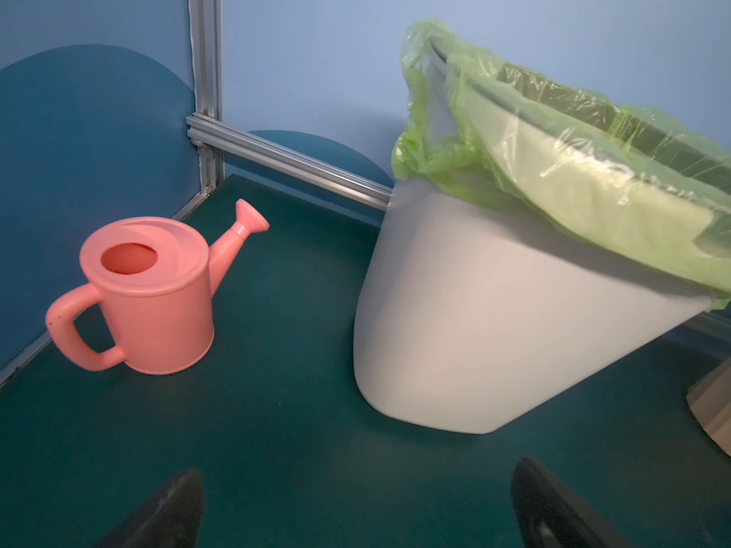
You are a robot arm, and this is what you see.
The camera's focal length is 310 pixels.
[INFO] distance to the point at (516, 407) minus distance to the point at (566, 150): 17 cm
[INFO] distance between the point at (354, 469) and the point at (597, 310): 24 cm
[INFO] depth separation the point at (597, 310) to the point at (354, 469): 9 cm
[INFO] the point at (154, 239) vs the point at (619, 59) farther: the point at (619, 59)
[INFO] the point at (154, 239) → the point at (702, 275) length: 37 cm
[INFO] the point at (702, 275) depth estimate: 16 cm
